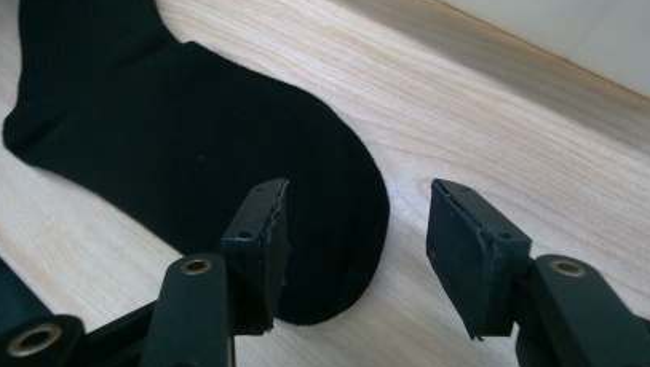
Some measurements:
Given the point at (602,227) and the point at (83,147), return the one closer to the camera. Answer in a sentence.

The point at (602,227) is closest.

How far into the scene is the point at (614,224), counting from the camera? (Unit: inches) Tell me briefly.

5.0 inches, roughly.

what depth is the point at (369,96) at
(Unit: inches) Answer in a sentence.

That's 6.1 inches.

